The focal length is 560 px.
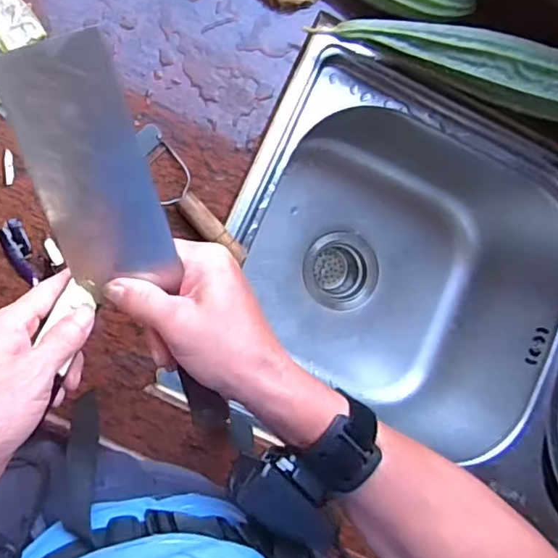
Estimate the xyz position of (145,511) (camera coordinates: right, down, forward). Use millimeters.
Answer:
(-94, 154, 396)

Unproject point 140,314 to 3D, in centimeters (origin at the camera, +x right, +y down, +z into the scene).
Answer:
(-9.1, 2.2, 36.0)

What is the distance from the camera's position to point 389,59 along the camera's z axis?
60.5cm

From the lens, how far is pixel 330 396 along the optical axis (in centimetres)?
38.2

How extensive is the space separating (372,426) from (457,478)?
0.058m

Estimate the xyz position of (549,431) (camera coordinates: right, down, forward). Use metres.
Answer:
(0.280, 0.156, 0.715)

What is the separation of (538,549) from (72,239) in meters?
0.333

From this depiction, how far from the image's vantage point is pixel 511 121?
650 millimetres

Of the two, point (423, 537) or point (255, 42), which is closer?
point (423, 537)

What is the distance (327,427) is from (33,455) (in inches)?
11.87

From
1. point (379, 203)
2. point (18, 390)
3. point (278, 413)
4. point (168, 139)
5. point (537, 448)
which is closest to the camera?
point (18, 390)

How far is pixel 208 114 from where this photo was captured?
555 mm

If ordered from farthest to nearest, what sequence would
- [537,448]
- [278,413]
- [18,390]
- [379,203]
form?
[379,203] > [537,448] > [278,413] > [18,390]

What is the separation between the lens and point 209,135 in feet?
1.832

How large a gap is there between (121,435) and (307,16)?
473mm

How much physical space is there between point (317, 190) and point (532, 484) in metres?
0.409

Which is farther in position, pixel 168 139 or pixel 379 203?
pixel 379 203

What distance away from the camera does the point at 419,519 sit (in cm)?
37.7

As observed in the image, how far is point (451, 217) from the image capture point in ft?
2.776

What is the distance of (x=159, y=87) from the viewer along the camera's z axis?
54.2cm

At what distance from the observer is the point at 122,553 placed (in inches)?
13.40

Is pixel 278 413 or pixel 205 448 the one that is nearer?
pixel 278 413

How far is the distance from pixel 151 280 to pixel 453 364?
1.968 ft
